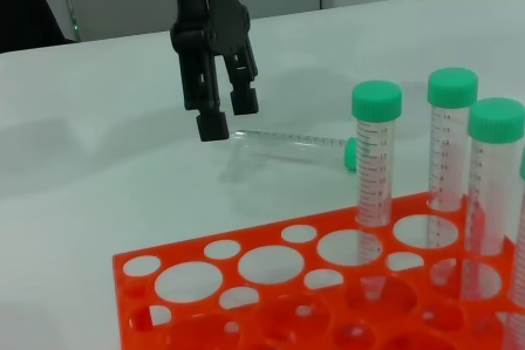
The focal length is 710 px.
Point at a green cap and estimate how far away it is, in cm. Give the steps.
Pixel: (497, 117)
Opposite edges: (469, 121), (524, 121)
Apparent size = 524 − 469 = 55 px
True size ≈ 2.1 cm
Distance = focal length × true size / apparent size = 710 × 2.1 / 55 = 27.1 cm
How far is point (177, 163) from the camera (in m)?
0.529
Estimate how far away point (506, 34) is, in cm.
72.3
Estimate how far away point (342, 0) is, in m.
1.835
